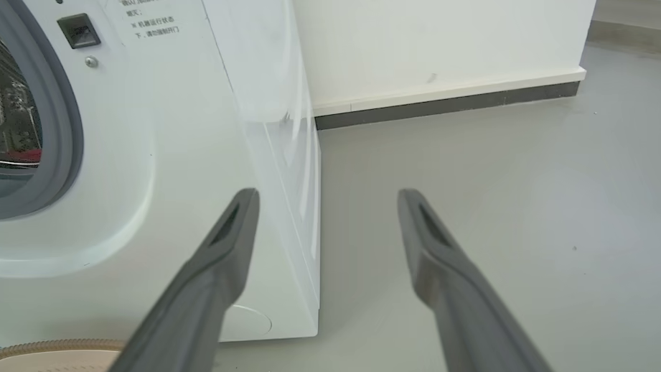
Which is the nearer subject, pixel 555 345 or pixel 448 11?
pixel 555 345

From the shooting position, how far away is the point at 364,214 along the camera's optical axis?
29.32 inches

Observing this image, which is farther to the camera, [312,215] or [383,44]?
[383,44]

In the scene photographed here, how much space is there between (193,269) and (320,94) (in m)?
0.898

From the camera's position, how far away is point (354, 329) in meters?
0.563

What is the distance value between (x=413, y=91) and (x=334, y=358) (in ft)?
2.201

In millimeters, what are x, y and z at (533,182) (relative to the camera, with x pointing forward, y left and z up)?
(744, -426, 7)

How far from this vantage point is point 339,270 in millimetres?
650

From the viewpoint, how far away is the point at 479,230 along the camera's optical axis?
2.211 feet

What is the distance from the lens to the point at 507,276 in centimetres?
59.7

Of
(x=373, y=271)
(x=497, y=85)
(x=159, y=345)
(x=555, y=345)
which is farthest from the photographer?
(x=497, y=85)

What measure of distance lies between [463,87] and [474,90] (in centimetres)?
2.8

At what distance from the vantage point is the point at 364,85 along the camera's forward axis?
91.8 cm

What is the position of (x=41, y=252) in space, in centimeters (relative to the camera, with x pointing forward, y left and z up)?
(41.5, 35.2, -8.1)

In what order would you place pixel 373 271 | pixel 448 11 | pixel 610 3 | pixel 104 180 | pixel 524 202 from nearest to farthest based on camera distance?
pixel 104 180 → pixel 373 271 → pixel 524 202 → pixel 448 11 → pixel 610 3

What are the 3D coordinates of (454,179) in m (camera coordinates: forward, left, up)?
(0.782, -0.272, 0.014)

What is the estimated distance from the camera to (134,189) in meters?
0.347

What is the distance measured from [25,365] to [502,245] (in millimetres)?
756

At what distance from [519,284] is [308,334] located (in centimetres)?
35.2

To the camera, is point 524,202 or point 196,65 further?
point 524,202

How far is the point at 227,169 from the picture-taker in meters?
0.311

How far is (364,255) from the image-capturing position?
0.668 meters

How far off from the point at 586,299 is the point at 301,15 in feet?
2.561
